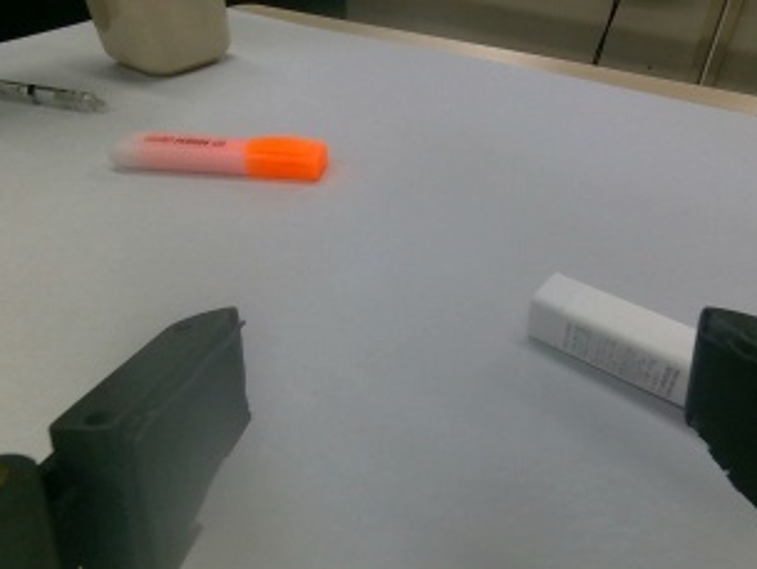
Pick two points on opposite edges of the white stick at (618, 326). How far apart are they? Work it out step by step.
True size: about 2.4 cm
Endpoints: (600, 368), (630, 303)
Apparent size = sqrt((630 - 600)^2 + (368 - 303)^2) = 72 px
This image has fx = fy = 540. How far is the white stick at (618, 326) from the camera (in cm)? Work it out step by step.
Depth = focal length * true size / apparent size = 540 * 2.4 / 72 = 18.0 cm
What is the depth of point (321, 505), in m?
0.152
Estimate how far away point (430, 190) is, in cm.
28.1
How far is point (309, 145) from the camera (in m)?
0.290
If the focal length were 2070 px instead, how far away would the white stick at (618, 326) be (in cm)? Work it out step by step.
Depth = focal length * true size / apparent size = 2070 * 2.4 / 72 = 69.0 cm
